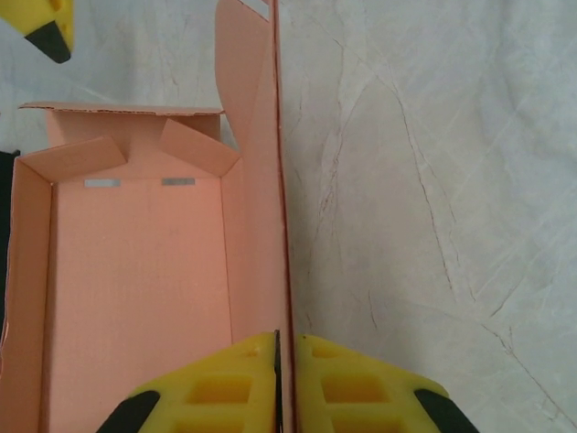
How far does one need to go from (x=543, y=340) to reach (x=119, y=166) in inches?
8.87

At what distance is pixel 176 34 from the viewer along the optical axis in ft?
0.947

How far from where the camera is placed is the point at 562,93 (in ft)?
0.483

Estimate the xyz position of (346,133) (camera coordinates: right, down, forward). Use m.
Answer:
(0.031, -0.045, 0.196)

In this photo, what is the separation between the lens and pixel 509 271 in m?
0.147

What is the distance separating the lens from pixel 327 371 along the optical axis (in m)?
0.069

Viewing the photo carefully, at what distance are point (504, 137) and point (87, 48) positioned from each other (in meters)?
0.390

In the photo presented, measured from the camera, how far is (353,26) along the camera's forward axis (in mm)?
204

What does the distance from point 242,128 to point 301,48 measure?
7.3cm

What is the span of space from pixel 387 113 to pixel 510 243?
0.085 m

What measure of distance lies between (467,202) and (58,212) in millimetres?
214

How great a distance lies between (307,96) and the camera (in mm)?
213

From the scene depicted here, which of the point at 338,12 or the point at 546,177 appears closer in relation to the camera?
the point at 546,177

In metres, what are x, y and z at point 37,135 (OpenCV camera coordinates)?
(-0.279, -0.090, 0.391)

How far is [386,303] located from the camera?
0.170 meters

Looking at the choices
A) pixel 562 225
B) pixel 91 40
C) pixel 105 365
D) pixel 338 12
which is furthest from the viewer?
pixel 91 40

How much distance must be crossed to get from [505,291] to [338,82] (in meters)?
0.135

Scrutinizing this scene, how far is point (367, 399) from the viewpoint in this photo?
7.0 centimetres

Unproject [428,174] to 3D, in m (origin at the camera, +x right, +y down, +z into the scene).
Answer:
(0.066, -0.020, 0.170)

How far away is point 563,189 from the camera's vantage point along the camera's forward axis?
0.466 feet

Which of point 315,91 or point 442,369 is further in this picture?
point 315,91

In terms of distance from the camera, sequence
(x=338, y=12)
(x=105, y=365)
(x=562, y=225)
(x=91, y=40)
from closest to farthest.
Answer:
(x=562, y=225) → (x=105, y=365) → (x=338, y=12) → (x=91, y=40)

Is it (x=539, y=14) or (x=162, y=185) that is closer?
(x=539, y=14)
